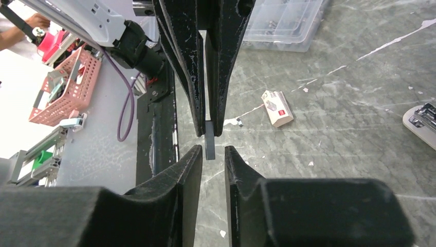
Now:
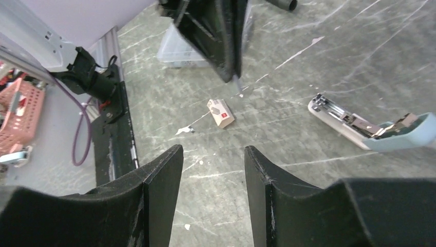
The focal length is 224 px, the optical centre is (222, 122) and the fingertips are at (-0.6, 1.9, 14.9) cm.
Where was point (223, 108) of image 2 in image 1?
[281, 103]
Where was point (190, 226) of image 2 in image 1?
[226, 234]
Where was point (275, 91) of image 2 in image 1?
[354, 90]
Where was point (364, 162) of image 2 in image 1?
out of view
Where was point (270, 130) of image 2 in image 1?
[339, 141]
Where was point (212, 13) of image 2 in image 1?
out of view
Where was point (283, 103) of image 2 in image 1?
[363, 107]
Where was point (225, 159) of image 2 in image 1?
[276, 165]
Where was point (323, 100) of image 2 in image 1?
[432, 112]
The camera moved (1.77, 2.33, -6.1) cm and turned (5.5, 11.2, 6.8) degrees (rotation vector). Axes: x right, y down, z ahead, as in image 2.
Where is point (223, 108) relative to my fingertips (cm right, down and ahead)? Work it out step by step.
In image 1: (281, 103)
Lens distortion: small
Without the rotation = (281, 103) rotated by (-5.5, -11.2, -6.8) degrees = (235, 121)
Shift in y = 121 − 108 = 13 px
Pixels from centre = 121 − 122 = -1 px
Depth = (focal length × move down − pixels from centre × move ahead) ÷ shift = (224 × 2.33 − (-1) × (-6.1)) ÷ 13 = (521.92 − 6.1) ÷ 13 = 515.82 ÷ 13 = 39.7 cm
Right of the camera = (x − centre x) × depth ÷ focal length = (223 − 222) × 39.7 ÷ 224 = 0.2 cm
Down from the camera = (y − centre y) × depth ÷ focal length = (108 − 122) × 39.7 ÷ 224 = -2.5 cm
From the fingertips = (right, down, depth) − fingertips = (0.2, -2.5, 39.7) − (-0.6, 1.9, 14.9) = (0.8, -4.4, 24.8) cm
Is that point where the fingertips would close? no
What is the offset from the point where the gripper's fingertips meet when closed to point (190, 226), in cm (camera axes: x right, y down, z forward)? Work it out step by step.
In image 1: (226, 234)
Lens distortion: small
Without the rotation = (226, 234) rotated by (-5.5, -11.2, -6.8) degrees = (196, 265)
Shift in y = 265 − 226 = 39 px
Pixels from centre = 265 − 122 = 143 px
Depth = (focal length × move down − pixels from centre × move ahead) ÷ shift = (224 × 2.33 − 143 × (-6.1)) ÷ 39 = (521.92 − (-872.3)) ÷ 39 = 1394.22 ÷ 39 = 35.7 cm
Right of the camera ≈ -5.0 cm
Down from the camera ≈ 16.7 cm
From the fingertips = (right, down, depth) − fingertips = (-5.0, 16.7, 35.7) − (-0.6, 1.9, 14.9) = (-4.4, 14.8, 20.8) cm
Is that point where the fingertips would close? no
